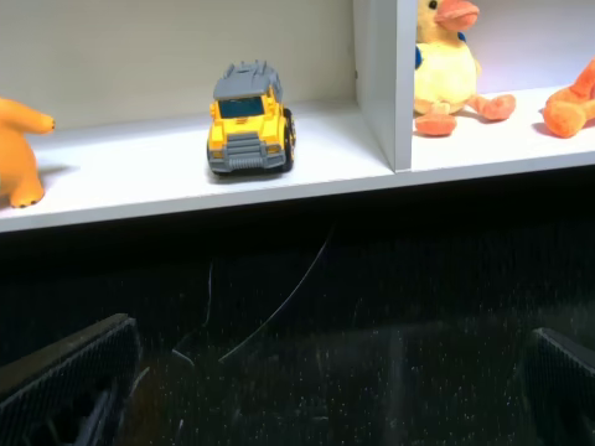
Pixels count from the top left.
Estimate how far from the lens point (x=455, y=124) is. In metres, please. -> 0.339 m
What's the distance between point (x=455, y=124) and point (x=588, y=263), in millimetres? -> 157 mm
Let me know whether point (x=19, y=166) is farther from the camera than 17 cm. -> yes
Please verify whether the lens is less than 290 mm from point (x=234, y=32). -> no
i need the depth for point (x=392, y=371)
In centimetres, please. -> 25.9 cm
